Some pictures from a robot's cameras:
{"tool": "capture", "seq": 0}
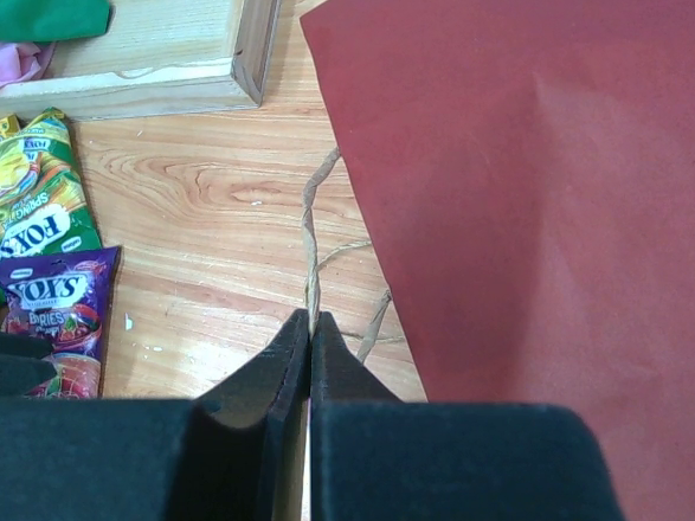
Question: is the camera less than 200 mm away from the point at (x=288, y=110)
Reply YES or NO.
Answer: NO.

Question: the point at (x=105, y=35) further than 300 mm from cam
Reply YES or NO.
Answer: YES.

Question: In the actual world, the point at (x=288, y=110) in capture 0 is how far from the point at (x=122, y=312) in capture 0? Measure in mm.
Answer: Around 236 mm.

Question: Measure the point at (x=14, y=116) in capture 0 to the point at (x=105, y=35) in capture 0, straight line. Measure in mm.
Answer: Around 133 mm.

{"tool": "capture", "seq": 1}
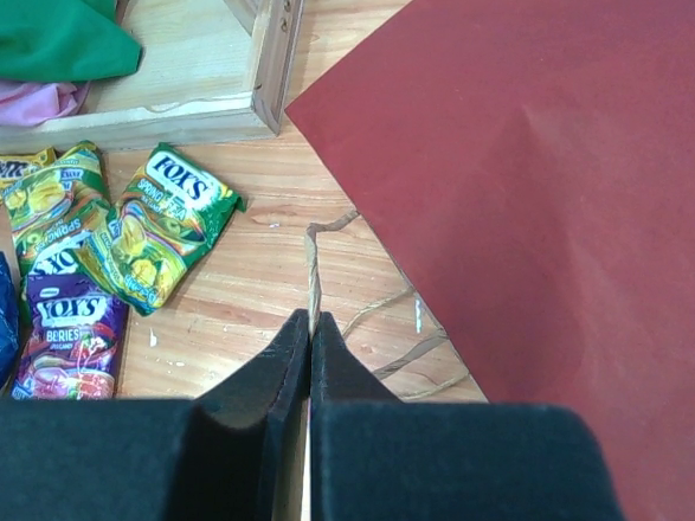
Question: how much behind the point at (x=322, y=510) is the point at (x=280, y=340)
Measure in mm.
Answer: Around 84 mm.

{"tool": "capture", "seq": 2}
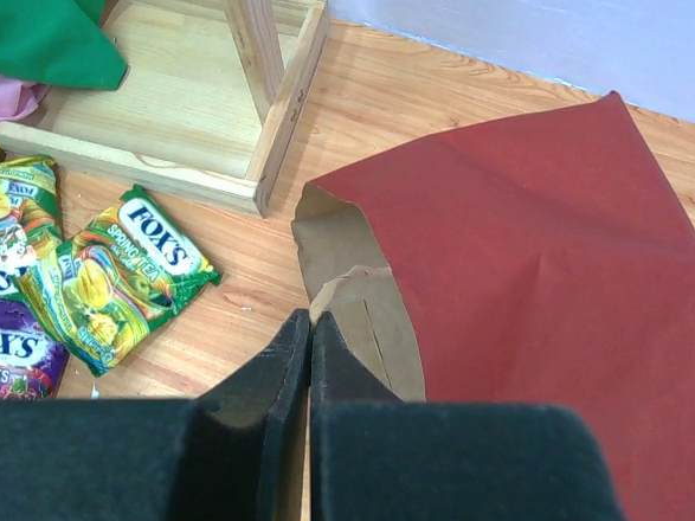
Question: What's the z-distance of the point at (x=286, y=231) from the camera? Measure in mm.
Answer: Around 461 mm.

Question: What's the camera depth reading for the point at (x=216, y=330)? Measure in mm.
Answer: Around 433 mm.

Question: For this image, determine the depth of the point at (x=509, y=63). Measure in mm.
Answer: Around 507 mm.

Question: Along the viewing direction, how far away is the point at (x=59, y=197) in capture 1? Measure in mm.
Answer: Around 485 mm.

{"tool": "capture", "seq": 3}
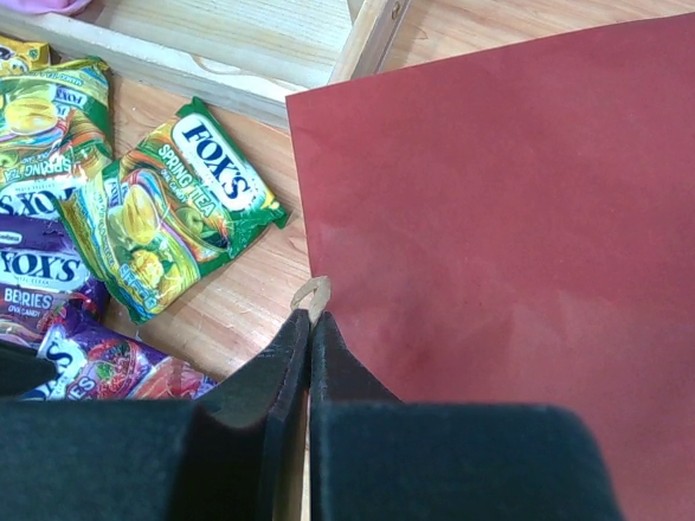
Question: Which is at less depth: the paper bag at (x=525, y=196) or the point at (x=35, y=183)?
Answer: The paper bag at (x=525, y=196).

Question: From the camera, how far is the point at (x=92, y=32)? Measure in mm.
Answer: Around 367 mm.

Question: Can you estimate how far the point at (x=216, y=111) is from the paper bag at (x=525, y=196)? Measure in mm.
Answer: Around 271 mm.

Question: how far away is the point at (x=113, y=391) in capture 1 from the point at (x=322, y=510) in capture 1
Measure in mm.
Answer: Around 468 mm.

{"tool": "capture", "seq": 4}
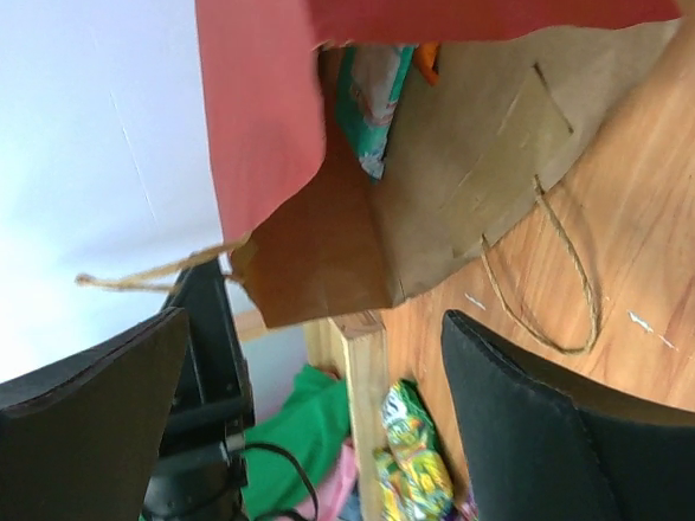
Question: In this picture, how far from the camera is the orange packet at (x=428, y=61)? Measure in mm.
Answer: Around 317 mm.

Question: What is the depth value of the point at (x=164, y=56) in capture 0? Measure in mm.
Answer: Around 464 mm.

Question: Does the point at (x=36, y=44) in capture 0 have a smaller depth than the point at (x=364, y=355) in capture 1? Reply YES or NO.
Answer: NO.

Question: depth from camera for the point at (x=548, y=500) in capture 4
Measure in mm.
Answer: Around 77 mm.

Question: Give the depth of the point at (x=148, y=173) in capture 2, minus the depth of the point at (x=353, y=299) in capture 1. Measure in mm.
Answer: 57 mm.

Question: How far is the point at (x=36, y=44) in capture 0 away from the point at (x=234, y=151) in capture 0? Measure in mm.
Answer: Around 285 mm.

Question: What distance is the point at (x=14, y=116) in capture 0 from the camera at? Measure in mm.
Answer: Around 489 mm.

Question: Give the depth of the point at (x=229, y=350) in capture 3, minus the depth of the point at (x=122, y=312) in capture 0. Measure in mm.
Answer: -58 mm.

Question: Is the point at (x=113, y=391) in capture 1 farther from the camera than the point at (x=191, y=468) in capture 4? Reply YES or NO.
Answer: YES.

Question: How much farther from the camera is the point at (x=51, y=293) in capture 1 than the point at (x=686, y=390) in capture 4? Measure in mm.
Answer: 256 mm.

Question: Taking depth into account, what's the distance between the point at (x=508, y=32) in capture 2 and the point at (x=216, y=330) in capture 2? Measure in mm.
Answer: Around 417 mm.

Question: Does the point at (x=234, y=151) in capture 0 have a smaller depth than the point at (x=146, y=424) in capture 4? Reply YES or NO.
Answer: NO.

